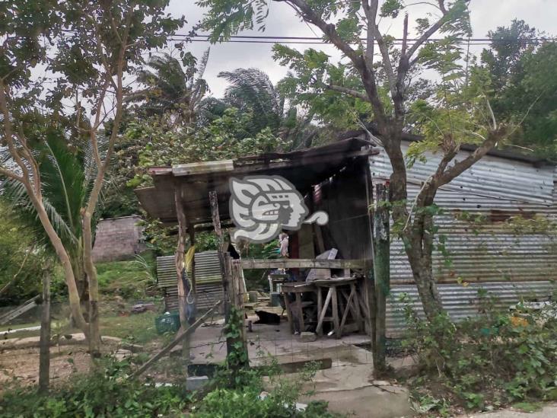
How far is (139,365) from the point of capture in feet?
17.6

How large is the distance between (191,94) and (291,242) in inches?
358

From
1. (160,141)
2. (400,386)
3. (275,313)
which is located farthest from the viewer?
(160,141)

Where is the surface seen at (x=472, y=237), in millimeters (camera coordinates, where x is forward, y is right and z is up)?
(8375, 3335, -485)

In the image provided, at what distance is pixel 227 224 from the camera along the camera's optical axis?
13062mm

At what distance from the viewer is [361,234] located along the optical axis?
8852 millimetres

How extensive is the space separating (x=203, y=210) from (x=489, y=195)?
5.74 metres

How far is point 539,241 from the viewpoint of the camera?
28.2 ft

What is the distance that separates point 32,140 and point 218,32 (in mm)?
3250

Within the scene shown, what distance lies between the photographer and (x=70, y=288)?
5992 millimetres

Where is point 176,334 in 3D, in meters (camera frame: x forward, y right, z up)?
(5.65, -1.18, -1.46)

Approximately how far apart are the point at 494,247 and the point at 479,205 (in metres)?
0.77

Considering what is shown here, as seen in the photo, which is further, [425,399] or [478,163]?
[478,163]

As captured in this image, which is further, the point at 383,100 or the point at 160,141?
the point at 160,141

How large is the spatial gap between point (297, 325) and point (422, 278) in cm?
399

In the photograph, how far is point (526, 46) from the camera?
17344 millimetres

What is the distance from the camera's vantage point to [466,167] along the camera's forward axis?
6055 millimetres

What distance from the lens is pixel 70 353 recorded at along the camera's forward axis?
17.7ft

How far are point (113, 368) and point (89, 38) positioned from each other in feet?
15.2

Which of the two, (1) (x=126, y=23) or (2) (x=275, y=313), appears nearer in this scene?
(1) (x=126, y=23)

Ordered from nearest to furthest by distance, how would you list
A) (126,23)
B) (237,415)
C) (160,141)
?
(237,415), (126,23), (160,141)

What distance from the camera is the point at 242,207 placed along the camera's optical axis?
859 cm

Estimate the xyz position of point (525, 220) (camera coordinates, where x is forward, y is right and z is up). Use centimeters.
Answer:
(782, 397, -18)
